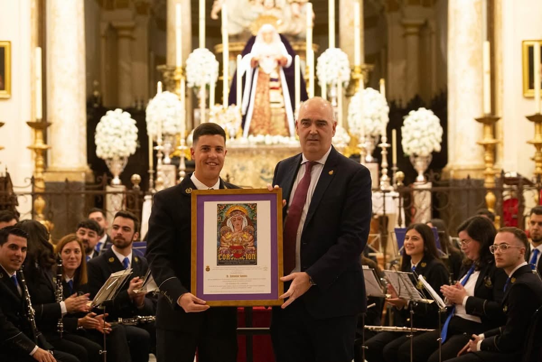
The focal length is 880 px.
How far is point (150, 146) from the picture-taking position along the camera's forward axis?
12.7m

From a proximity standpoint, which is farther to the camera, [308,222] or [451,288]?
[451,288]

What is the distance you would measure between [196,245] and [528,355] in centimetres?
223

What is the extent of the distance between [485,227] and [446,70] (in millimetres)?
11907

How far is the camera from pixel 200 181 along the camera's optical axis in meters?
4.25

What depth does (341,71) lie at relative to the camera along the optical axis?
14008mm

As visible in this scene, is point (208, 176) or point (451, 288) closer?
point (208, 176)

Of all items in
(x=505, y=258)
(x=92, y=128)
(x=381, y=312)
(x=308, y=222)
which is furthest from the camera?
(x=92, y=128)

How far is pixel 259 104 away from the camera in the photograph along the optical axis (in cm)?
1423

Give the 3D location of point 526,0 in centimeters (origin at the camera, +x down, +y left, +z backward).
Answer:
(-272, -385, -1323)

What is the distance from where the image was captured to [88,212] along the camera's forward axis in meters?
13.5

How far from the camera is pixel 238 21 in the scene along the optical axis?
16609 mm

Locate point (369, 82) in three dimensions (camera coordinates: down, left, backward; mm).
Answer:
(-2217, -2207, -19734)

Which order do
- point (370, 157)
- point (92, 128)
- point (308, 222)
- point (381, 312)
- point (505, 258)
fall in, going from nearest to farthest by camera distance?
point (308, 222) → point (505, 258) → point (381, 312) → point (370, 157) → point (92, 128)

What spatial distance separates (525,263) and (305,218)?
197 centimetres

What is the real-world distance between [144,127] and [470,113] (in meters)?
7.03

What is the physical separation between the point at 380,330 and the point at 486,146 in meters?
3.88

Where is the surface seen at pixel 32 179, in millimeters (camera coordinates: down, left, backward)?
(-12, 2594, -9562)

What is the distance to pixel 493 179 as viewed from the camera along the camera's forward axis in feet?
36.6

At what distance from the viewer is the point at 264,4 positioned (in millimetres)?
15898

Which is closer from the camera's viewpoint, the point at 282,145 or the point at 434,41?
the point at 282,145

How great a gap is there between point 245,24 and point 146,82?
3.37 m

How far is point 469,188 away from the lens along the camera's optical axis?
31.8ft
